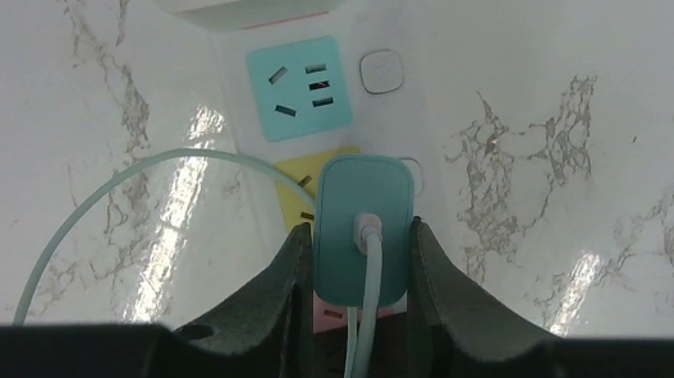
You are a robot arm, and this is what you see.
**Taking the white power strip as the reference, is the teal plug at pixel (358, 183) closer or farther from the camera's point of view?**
closer

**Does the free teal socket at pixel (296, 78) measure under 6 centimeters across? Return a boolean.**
true

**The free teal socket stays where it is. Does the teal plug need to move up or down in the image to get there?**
up

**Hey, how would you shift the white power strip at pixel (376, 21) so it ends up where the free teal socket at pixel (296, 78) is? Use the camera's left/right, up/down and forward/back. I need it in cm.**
3.0 centimeters to the left, then 3.0 centimeters down, then 2.9 centimeters back

